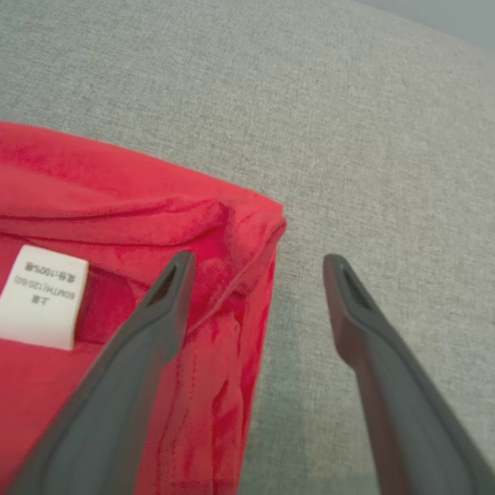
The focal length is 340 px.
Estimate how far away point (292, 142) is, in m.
0.167
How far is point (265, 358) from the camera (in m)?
0.127
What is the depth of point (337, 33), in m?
0.219
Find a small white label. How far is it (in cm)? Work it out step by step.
Location: (34, 318)
Edges: (29, 343), (48, 250)
Span in the image = √((48 − 29)² + (343 − 250)²) = 95 px
Real span ≈ 3.1 cm
Distance = focal length × real span / span in the image = 340 × 3.1 / 95 = 11.1 cm
